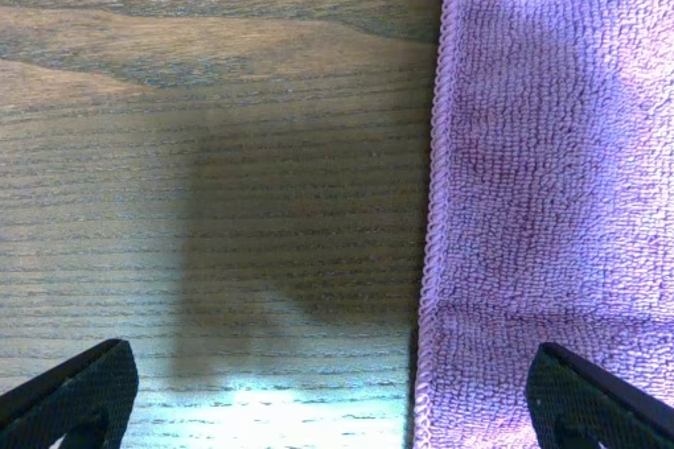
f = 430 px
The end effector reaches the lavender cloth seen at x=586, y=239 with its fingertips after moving 7.1 cm to the right, 1.5 cm up and 3.0 cm forward.
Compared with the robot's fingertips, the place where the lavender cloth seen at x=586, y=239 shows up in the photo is higher.
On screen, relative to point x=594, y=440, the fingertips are higher.
